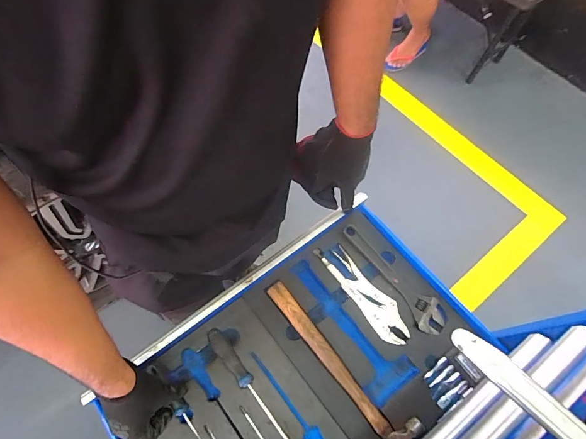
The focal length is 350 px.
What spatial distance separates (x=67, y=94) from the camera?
189 millimetres

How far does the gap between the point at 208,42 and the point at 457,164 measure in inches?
62.02

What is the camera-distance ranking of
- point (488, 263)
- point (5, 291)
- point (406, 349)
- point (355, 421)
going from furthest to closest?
point (488, 263)
point (406, 349)
point (355, 421)
point (5, 291)

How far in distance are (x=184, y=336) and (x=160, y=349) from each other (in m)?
0.043

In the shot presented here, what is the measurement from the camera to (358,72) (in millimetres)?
444

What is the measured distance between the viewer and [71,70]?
181mm

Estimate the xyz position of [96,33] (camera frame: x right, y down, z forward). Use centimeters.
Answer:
(-9.8, -9.2, 17.3)

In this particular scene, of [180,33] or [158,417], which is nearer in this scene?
[180,33]

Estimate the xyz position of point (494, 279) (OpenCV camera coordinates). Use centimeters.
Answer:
(80.1, 24.7, 145.2)

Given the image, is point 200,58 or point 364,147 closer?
point 200,58

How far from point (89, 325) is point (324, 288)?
401 mm

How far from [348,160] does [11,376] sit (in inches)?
59.76

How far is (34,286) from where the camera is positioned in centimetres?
31.4

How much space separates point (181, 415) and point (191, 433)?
3.1 centimetres

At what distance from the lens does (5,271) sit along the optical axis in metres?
0.290

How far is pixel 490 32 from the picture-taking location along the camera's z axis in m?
1.645

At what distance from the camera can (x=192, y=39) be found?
216 millimetres

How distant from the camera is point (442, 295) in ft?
2.107

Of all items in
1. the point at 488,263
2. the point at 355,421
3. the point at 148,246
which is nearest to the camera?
the point at 148,246

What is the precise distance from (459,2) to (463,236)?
1064 millimetres

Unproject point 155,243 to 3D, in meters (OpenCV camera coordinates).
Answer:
(-0.198, 0.036, 0.485)

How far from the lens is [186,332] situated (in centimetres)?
57.4

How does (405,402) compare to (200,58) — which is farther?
(405,402)
